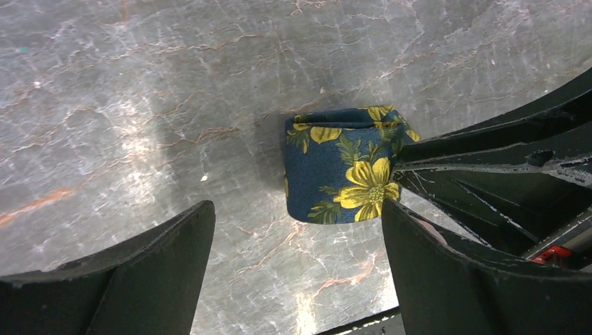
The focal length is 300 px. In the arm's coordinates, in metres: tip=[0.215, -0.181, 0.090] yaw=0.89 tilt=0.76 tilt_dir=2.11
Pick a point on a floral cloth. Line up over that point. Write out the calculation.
Floral cloth: pixel (346, 142)
Spot straight below the gripper: (264, 175)
Offset right in the picture: about 0.033 m
Offset up in the picture: about 0.029 m
Picture right, in the arm's axes = (cos(yaw), sin(yaw)) = (cos(0.89), sin(0.89)) = (0.629, 0.777)
Picture up, in the arm's axes = (-sin(yaw), cos(yaw)) = (-0.777, 0.629)
Move = offset right * picture right + offset up * picture up = 0.033 * (0.629, 0.777) + 0.029 * (-0.777, 0.629) = (-0.002, 0.044) m
New position = tip + move = (0.215, -0.181) + (-0.002, 0.044) = (0.213, -0.137) m
Distance to move = sqrt((-0.002)^2 + 0.044^2) = 0.044 m
Already lined up (within 0.02 m)? 0.044 >= 0.02, so no
